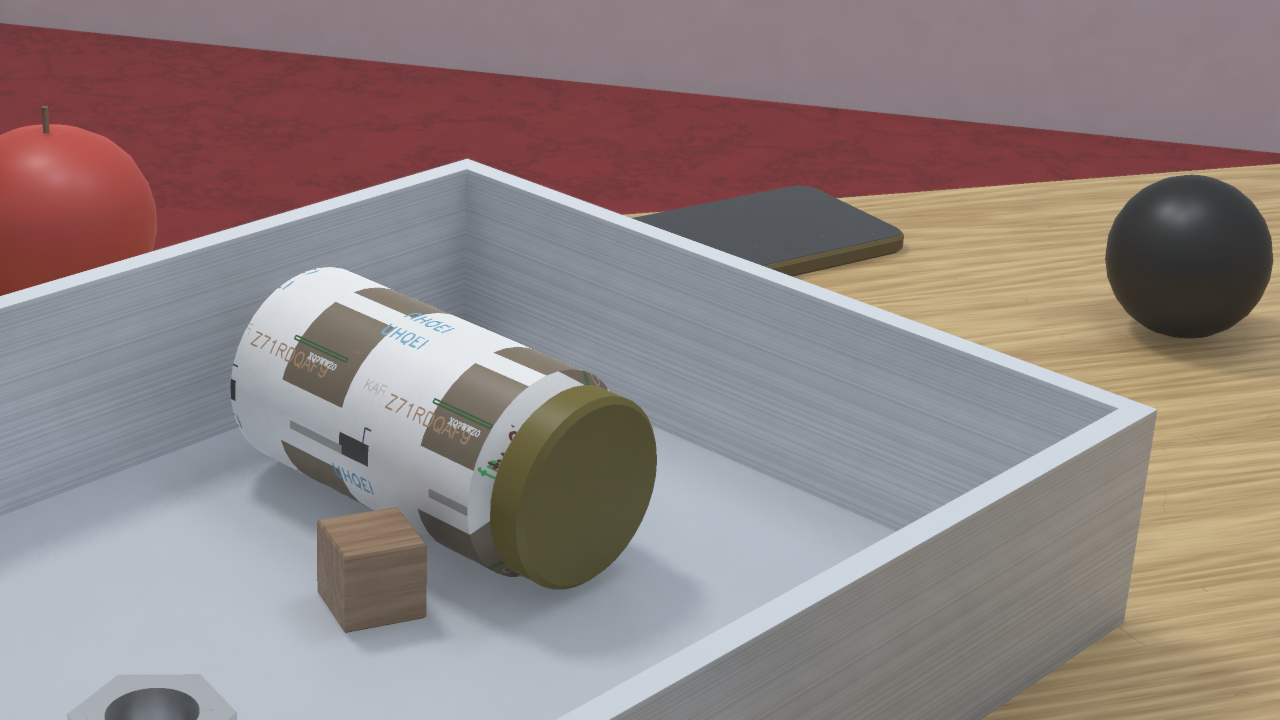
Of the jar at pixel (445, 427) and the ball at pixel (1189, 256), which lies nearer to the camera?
the jar

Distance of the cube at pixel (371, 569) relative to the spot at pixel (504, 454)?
about 0.052 m

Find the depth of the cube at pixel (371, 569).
about 0.683 m

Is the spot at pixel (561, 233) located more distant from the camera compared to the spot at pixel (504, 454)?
yes

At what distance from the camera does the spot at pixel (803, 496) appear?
about 0.786 m

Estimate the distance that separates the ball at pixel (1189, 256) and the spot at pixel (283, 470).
about 0.366 m

